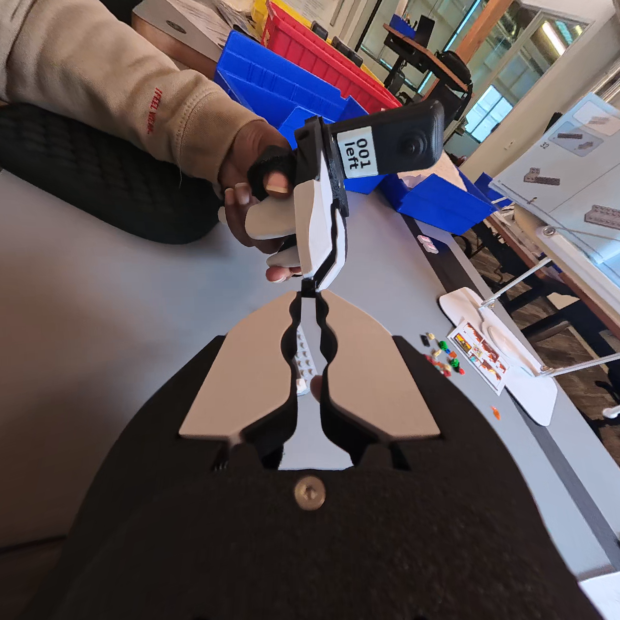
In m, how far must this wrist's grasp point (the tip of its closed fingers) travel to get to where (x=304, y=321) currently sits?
0.12

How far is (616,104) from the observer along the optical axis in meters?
3.40

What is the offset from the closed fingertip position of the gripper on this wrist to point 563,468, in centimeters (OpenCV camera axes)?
(31.6, 20.6, 18.1)

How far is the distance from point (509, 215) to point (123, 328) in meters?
2.44

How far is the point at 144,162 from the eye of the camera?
0.25 m

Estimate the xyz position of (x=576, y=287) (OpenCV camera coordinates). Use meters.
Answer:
(1.293, -0.107, 1.262)

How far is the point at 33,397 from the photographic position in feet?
0.45

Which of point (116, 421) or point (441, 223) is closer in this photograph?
point (116, 421)

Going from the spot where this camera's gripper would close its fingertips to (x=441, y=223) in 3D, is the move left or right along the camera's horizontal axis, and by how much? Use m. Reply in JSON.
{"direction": "right", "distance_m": 0.337}

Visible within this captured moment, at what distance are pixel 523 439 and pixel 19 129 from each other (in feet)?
1.93

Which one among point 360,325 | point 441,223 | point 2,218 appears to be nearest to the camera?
point 360,325

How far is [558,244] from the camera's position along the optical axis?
32.1cm

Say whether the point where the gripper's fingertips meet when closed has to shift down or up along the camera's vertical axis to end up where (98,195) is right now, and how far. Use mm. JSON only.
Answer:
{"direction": "up", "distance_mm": 84}

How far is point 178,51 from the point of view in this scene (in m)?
0.48

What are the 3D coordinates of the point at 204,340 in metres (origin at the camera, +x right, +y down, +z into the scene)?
(-0.081, 0.023, 0.199)

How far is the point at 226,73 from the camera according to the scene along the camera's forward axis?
421mm

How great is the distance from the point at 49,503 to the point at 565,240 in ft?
1.68

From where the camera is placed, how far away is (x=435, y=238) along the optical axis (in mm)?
615

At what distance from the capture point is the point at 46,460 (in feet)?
0.41

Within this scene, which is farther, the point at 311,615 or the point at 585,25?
the point at 585,25

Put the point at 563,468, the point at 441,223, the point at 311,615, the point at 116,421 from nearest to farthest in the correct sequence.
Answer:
the point at 311,615 < the point at 116,421 < the point at 563,468 < the point at 441,223

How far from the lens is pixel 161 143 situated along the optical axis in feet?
0.79

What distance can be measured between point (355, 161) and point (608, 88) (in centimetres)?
585.3

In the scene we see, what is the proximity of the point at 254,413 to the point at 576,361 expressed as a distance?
4189mm

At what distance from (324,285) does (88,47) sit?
28.5 centimetres

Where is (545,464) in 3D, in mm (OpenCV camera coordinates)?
(283, 186, 313)

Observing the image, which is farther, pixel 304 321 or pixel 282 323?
pixel 304 321
